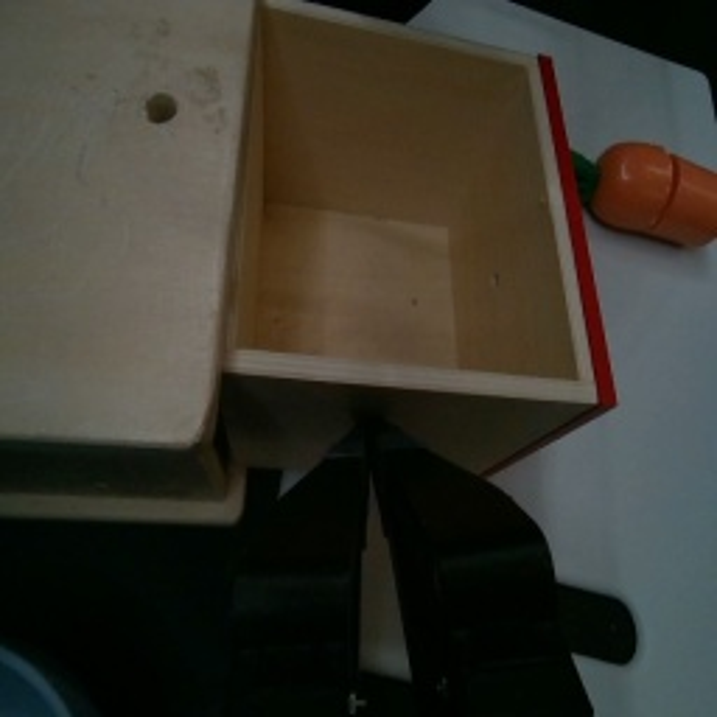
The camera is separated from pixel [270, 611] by 6.9 cm.
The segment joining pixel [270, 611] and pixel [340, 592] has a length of 1.1 cm.
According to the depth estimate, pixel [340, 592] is 7.0 cm from the camera.
